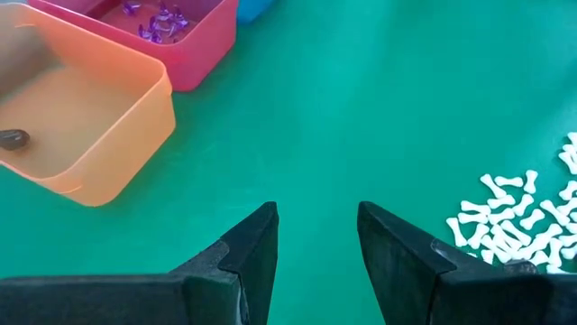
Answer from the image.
Question: What's the distance between pixel (477, 262) and pixel (27, 207) in cm? Reply in plain English.
Answer: Roughly 31.7 cm.

Question: Estimate the camera's range to pixel (288, 149). Report lengths in cm. Reply in plain English.
Answer: About 28.6 cm.

Question: What distance is there between pixel (54, 223) and pixel (288, 149) in cm? Reply in plain English.
Answer: roughly 20.7 cm

Question: Estimate the real-world distance between pixel (221, 167) and pixel (534, 58). Report lengths in cm. Reply in plain English.
Answer: Somewhere around 43.0 cm.

Question: Report the depth value at pixel (54, 223). Report lengths in cm. Reply in plain English.
Answer: 23.6 cm from the camera.

Question: Which sits in front relative to the camera, pixel (221, 167) or pixel (477, 262)? Reply in plain English.
Answer: Pixel (477, 262) is in front.

Question: Which of pixel (325, 61) and pixel (27, 207) is at the front, depth-wise? Reply in plain English.
Answer: Pixel (27, 207) is the nearer one.

